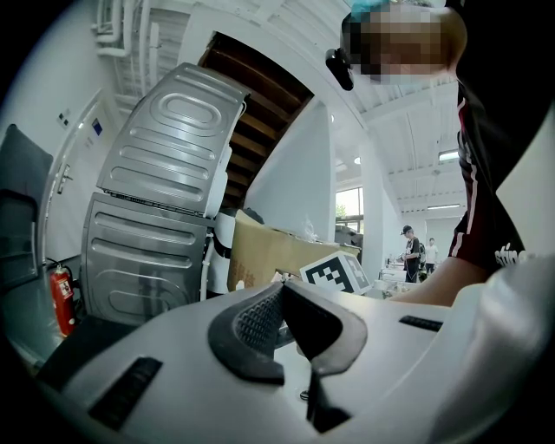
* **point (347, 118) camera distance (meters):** 1.27
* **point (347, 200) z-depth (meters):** 3.74
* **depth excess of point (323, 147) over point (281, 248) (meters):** 0.68
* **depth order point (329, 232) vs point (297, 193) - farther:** point (297, 193)
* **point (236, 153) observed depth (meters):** 1.66
